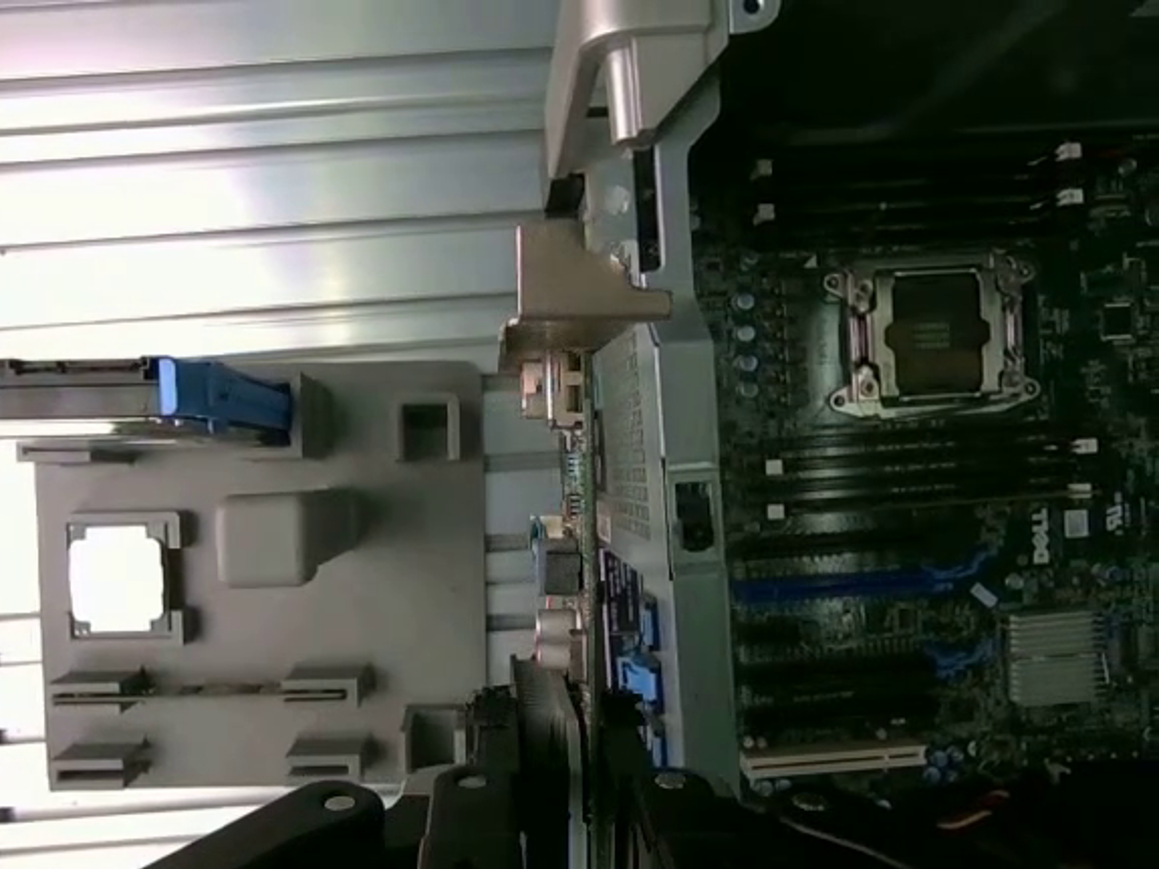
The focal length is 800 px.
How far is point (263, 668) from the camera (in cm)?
38.6
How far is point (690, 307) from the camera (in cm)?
23.3
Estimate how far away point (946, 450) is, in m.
0.372
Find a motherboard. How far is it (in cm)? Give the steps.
Position in the image: (932, 313)
Edge pixels: (926, 144), (926, 785)
Span in the image = 785 - 144 = 641 px
Physical span: about 30.1 cm
Depth = focal length * physical span / span in the image = 800 * 30.1 / 641 = 37.6 cm
